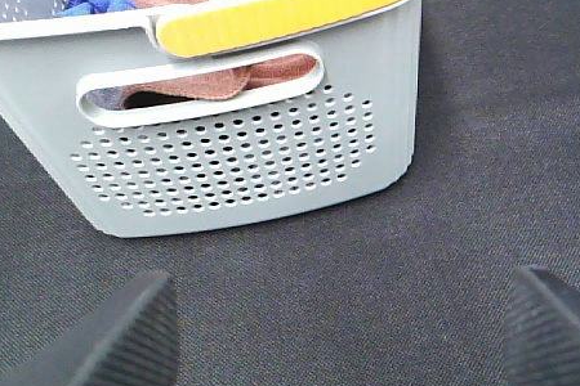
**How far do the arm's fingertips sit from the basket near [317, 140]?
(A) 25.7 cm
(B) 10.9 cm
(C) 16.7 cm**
(A)

